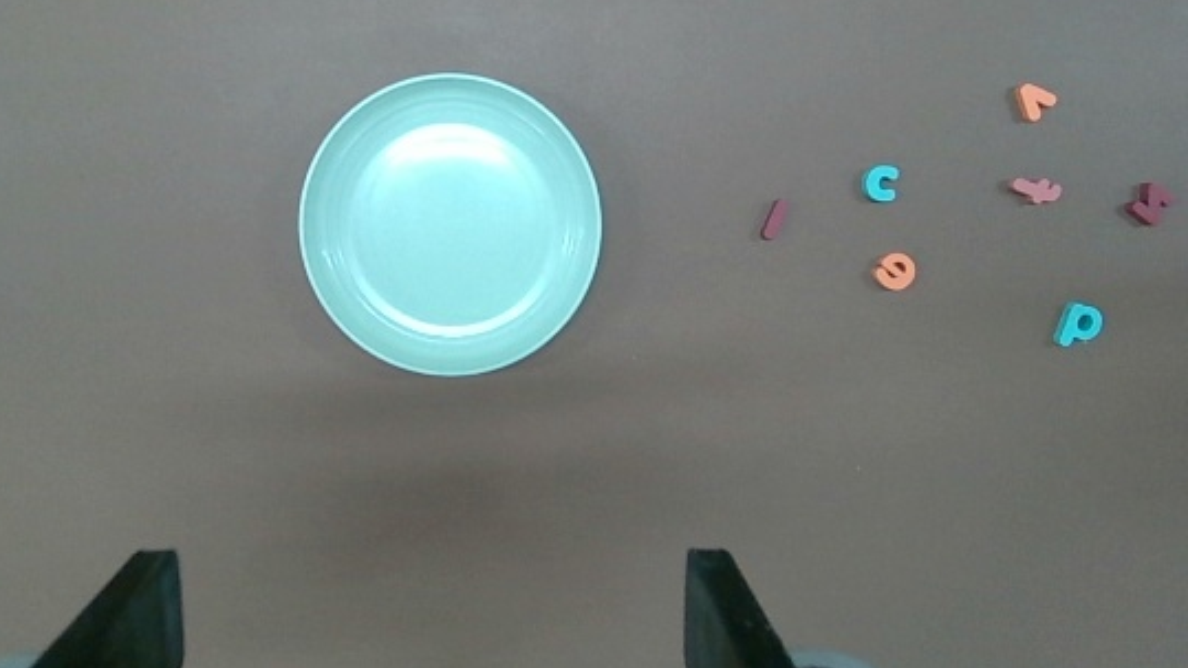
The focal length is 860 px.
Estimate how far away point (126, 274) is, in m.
0.582
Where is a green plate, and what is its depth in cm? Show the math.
Location: (450, 223)
Edge pixels: (298, 224), (602, 224)
Span in the image = 602 − 298 = 304 px
True span ≈ 19.8 cm
Depth = focal length × true span / span in the image = 860 × 19.8 / 304 = 56.0 cm
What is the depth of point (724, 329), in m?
0.588
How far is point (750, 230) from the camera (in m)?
0.584
